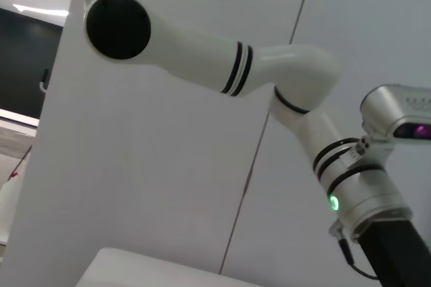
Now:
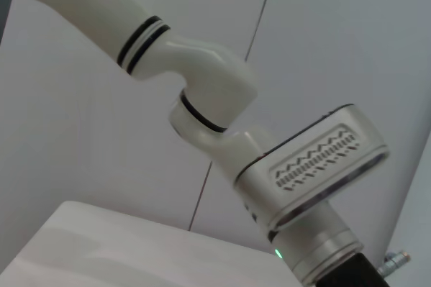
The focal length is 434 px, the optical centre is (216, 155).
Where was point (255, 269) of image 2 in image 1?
out of view
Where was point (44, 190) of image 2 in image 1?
[83, 239]
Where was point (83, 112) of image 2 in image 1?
[118, 164]
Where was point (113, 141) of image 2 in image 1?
[146, 189]
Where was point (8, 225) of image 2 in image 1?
[50, 273]
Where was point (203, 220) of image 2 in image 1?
[233, 263]
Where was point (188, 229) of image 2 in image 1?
[219, 272]
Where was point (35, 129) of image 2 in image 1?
[75, 182]
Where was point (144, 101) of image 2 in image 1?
[175, 150]
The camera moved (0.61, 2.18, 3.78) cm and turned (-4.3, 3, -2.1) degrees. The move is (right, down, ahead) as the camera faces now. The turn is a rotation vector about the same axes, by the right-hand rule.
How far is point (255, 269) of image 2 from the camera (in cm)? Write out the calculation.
In image 1: out of view, so can't triangulate
Depth ≈ 68.4 cm
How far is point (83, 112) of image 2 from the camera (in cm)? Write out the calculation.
In image 1: (118, 164)
Lens distortion: small
Without the rotation = (118, 164) rotated by (4.3, -3, 2.1) degrees = (94, 127)
Disparity in y = 127 - 112 = 15 px
Pixels from centre = 127 - 155 = -28 px
Depth = (focal length · move down - pixels from centre · move ahead) / disparity = (434 · 2.18 - (-28) · 3.78) / 15 = (946.12 - (-105.84)) / 15 = 1051.96 / 15 = 70.1 cm
